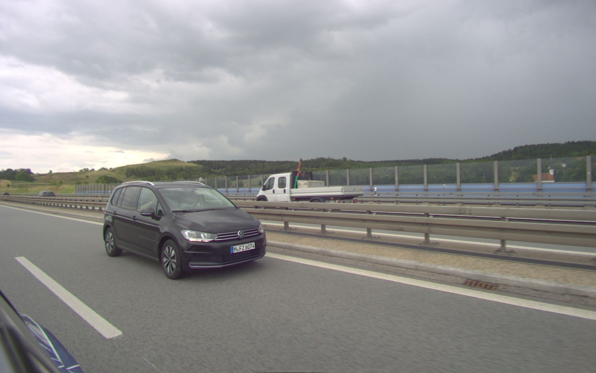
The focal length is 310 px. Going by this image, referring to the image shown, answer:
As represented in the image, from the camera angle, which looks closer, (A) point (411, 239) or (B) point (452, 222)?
(B) point (452, 222)

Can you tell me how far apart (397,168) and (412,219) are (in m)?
16.6

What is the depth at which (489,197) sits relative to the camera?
674 inches

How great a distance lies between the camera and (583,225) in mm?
5096

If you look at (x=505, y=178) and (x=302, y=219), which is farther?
(x=505, y=178)

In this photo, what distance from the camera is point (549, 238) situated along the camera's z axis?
488cm

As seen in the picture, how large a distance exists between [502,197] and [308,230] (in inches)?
575

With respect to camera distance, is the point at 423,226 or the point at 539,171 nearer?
the point at 423,226

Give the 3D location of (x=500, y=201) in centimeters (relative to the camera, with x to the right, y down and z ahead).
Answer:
(1126, 84, 1681)

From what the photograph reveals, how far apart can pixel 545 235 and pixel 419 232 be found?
6.42 ft

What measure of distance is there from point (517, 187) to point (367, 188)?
10.0 meters

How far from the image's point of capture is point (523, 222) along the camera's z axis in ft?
17.2

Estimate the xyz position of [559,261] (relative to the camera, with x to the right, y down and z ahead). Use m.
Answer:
(4.21, 1.17, 4.90)

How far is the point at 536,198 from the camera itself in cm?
1578

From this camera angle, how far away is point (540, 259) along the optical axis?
5103 millimetres

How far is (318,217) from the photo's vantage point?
786 cm

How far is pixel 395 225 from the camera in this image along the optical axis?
656 cm

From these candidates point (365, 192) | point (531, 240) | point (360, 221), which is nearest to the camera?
point (531, 240)

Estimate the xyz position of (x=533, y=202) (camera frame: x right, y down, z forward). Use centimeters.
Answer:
(1227, 84, 1583)

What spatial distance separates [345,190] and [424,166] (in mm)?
8818

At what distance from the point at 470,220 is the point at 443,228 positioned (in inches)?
29.6

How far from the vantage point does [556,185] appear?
16.4 m

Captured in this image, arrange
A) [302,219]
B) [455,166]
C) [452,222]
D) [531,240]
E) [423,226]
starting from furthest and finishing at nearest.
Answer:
[455,166] > [302,219] > [423,226] > [452,222] > [531,240]
